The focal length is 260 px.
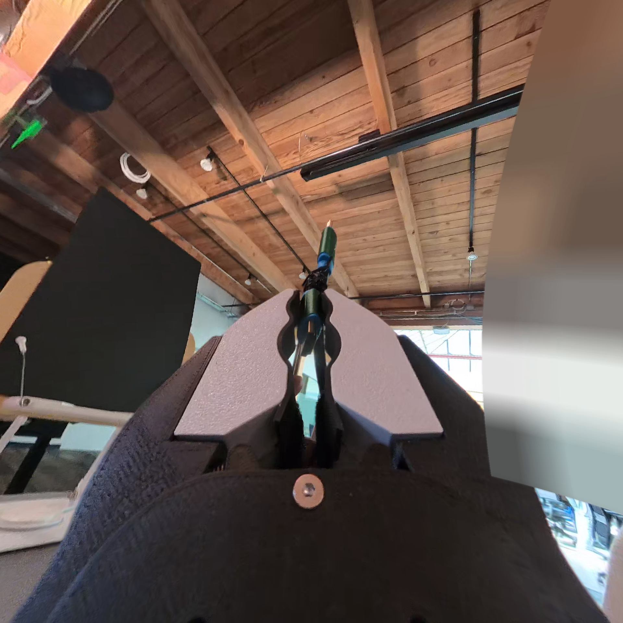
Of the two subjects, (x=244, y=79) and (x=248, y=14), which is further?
(x=244, y=79)

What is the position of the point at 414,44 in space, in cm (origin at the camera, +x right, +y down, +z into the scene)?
(71.7, -186.3, 182.4)

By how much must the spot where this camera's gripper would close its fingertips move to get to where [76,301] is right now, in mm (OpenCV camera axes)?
(-404, -7, 306)

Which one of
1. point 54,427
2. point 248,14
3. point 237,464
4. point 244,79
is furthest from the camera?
point 244,79

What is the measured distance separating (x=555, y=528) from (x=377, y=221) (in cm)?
474.2

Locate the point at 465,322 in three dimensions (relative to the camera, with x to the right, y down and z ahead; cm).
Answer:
(248.4, 17.1, 422.6)

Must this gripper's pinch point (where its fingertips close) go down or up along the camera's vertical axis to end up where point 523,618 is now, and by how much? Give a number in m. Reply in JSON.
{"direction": "down", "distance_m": 0.052}

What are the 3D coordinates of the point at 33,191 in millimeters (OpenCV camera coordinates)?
(-3430, -1478, 3230)

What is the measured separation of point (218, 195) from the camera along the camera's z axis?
9.381 ft

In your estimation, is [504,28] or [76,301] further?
[504,28]

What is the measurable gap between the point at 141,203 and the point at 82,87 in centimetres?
204.8

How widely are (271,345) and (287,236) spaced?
4047mm

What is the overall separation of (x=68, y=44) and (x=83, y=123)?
1287mm

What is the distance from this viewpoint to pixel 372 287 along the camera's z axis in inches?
187.57

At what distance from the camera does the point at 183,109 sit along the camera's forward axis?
8.355ft

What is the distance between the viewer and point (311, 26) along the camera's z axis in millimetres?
1849

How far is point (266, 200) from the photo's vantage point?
3.40m

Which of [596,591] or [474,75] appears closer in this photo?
[474,75]

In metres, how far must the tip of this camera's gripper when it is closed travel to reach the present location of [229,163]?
3.44

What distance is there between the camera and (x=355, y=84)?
2091 mm

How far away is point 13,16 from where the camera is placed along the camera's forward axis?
194.9 cm

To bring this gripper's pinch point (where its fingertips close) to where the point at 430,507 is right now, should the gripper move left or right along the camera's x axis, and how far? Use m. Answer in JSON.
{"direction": "right", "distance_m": 0.022}

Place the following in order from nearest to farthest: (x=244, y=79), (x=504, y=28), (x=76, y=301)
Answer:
(x=76, y=301)
(x=504, y=28)
(x=244, y=79)

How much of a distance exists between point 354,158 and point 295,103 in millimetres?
760

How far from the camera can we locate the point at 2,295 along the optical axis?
37.2 cm

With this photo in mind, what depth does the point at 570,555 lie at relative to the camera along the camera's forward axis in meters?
3.12

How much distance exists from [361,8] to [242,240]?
9.632 feet
